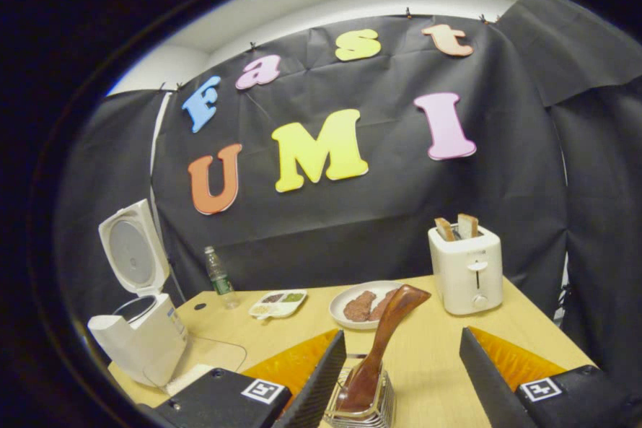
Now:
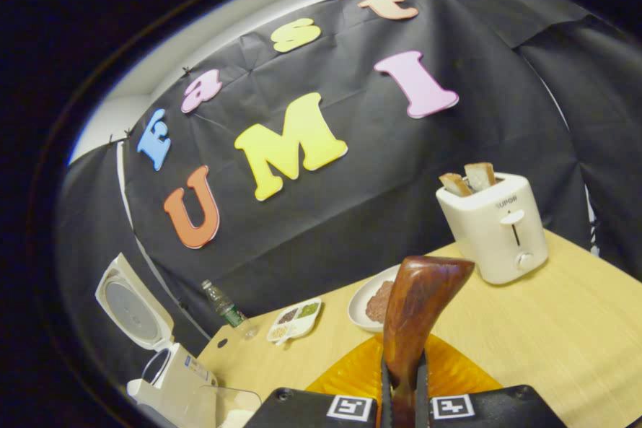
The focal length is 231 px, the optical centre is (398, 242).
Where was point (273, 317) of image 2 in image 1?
[258, 296]
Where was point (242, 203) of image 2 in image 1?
[262, 189]
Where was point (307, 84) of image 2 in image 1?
[352, 99]
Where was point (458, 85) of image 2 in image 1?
[480, 136]
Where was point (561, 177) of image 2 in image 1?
[546, 241]
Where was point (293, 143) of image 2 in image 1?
[323, 151]
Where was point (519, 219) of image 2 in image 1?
[483, 268]
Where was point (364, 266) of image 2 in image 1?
[352, 274]
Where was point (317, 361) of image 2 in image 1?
[288, 341]
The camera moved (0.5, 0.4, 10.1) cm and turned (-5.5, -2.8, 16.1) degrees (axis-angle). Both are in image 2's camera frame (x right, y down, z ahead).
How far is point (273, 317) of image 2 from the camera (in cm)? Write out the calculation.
Match in image 1: (258, 296)
Lens distortion: too large to triangulate
Depth by eye ≈ 62.8 cm
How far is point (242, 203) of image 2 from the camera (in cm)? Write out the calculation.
Match in image 1: (262, 189)
Lens distortion: too large to triangulate
Depth by eye ≈ 68.7 cm
